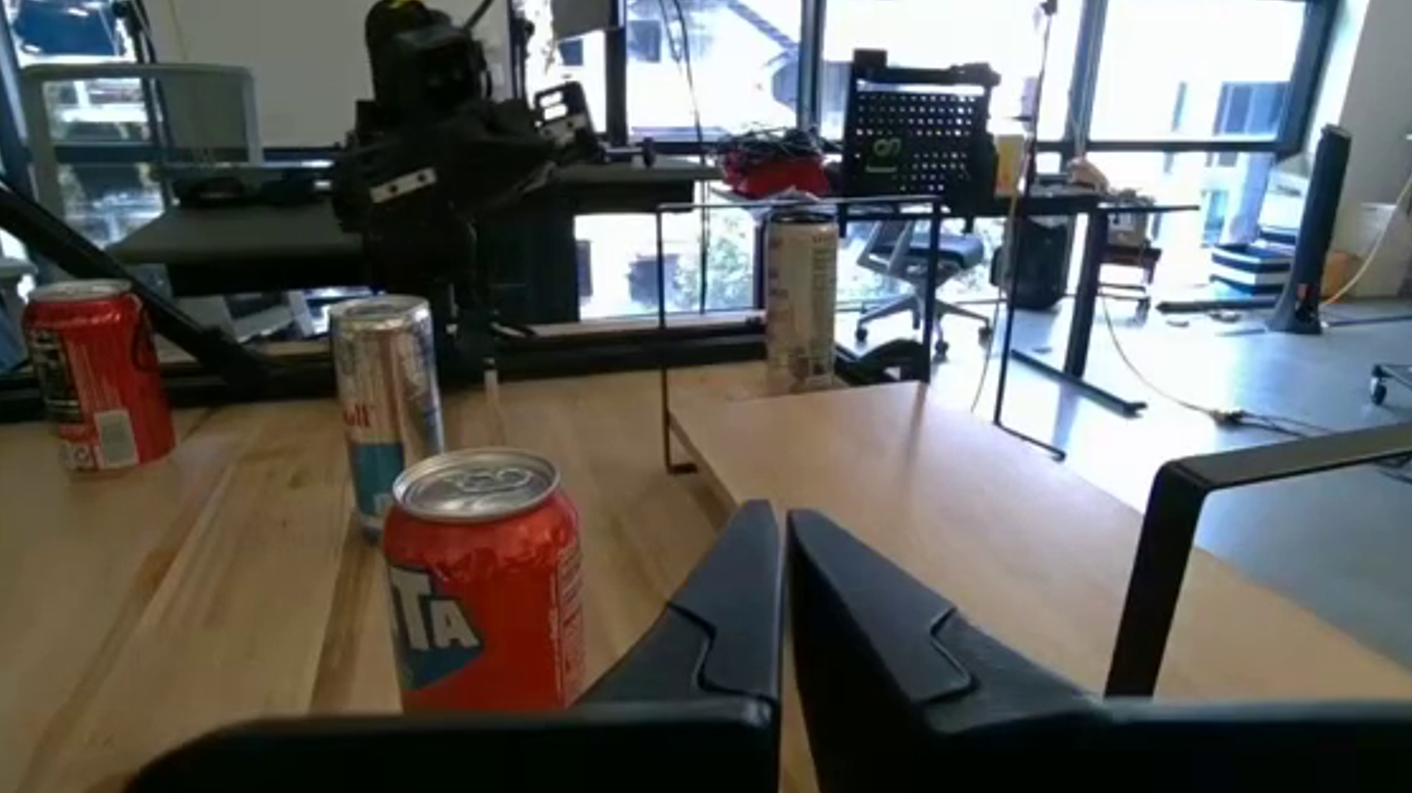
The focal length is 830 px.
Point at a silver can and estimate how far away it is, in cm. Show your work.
Pixel: (799, 231)
Edges: (766, 301), (835, 301)
Size in pixels = 835 - 766 = 69 px
True size ~ 5.4 cm
Distance = focal length * true size / size in pixels = 830 * 5.4 / 69 = 65.0 cm
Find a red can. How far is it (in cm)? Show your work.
Pixel: (89, 345)
Edges: (74, 281), (121, 468)
Size in pixels = sqrt((121 - 74)**2 + (468 - 281)**2) = 193 px
True size ~ 12.3 cm
Distance = focal length * true size / size in pixels = 830 * 12.3 / 193 = 52.9 cm
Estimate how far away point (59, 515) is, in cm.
49.7
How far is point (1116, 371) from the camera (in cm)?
351.5
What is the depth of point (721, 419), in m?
0.545
